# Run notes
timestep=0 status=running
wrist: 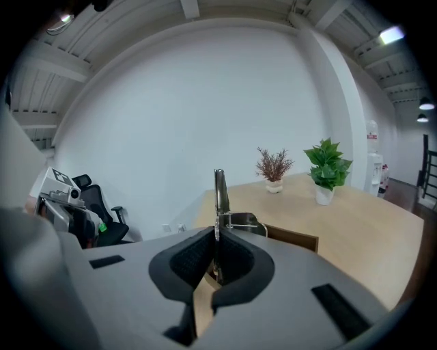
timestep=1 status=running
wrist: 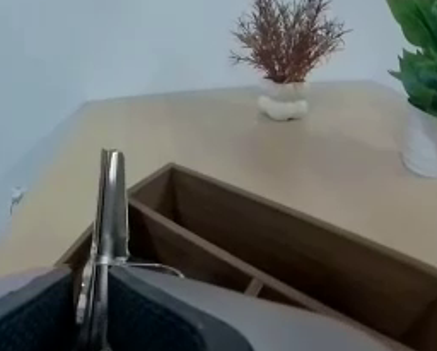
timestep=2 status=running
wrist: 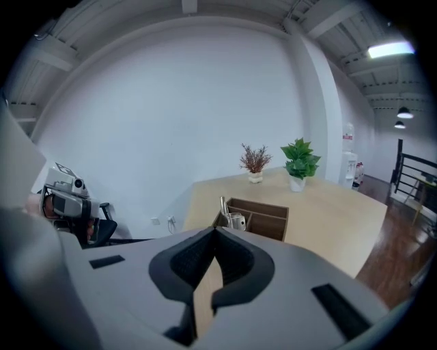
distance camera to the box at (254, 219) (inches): 10.3
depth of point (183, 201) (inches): 39.2
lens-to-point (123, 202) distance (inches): 35.5
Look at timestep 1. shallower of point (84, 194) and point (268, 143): point (84, 194)
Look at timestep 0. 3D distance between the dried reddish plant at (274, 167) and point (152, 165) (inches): 39.0
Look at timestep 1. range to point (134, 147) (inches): 18.0
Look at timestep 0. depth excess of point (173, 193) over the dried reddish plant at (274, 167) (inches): 14.4
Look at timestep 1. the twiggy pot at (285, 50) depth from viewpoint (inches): 19.9
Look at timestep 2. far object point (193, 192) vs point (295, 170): point (193, 192)
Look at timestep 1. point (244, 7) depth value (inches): 27.4
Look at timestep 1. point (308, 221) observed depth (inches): 6.4
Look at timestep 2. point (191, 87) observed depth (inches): 28.4
